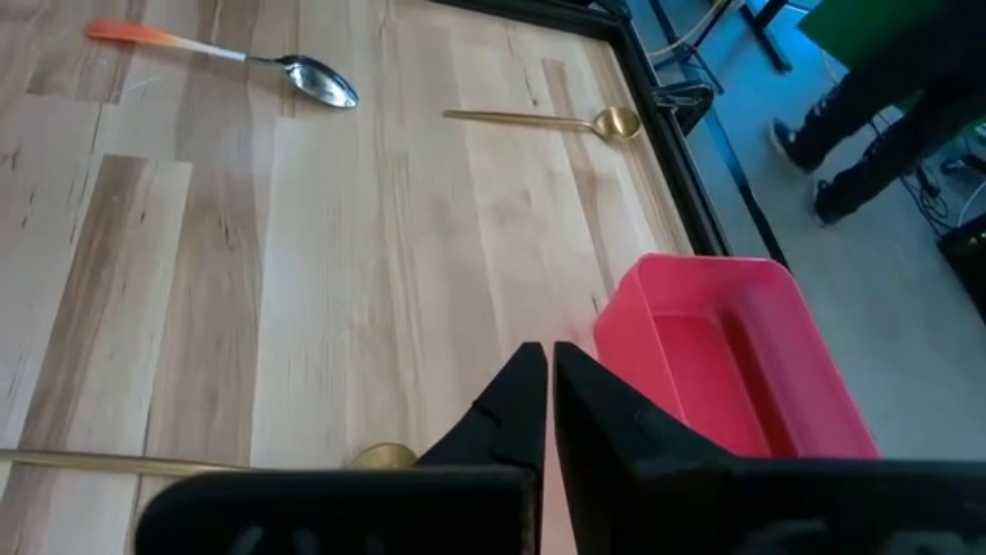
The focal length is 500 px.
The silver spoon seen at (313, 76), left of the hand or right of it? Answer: left
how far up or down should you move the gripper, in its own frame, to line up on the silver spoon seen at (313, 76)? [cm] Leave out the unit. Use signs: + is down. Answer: -6.6
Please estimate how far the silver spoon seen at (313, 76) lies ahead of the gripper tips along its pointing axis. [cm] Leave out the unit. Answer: 28.3
